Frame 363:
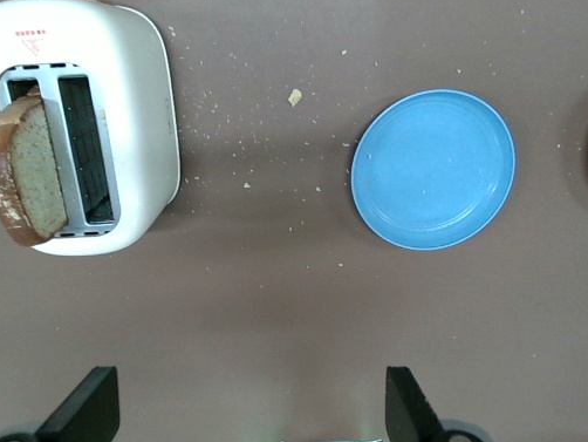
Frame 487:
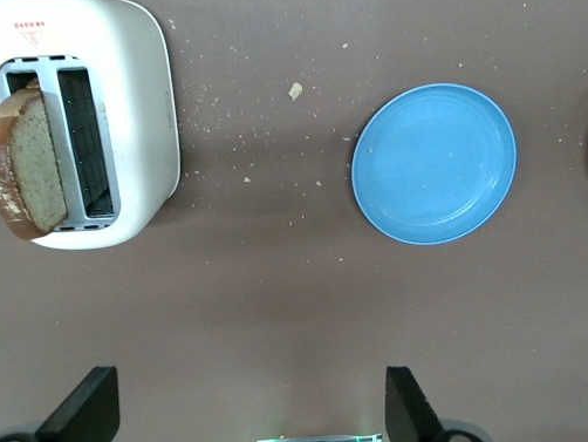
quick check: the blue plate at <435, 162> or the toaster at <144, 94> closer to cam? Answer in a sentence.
I'd say the toaster.
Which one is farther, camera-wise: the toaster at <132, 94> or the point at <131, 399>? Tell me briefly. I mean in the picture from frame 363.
Looks like the point at <131, 399>.
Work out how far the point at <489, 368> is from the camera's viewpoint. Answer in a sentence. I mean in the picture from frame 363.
I'd say 68.1 cm.
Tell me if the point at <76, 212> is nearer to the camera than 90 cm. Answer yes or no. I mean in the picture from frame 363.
yes
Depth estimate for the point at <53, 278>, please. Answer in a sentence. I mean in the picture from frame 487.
That's 59.9 cm.
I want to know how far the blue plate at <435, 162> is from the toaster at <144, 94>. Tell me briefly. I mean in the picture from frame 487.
~34.9 cm
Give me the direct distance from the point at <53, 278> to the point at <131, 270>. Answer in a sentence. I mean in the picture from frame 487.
I'd say 10.7 cm.
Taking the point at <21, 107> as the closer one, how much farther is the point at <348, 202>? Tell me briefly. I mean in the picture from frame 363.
23.2 cm behind.
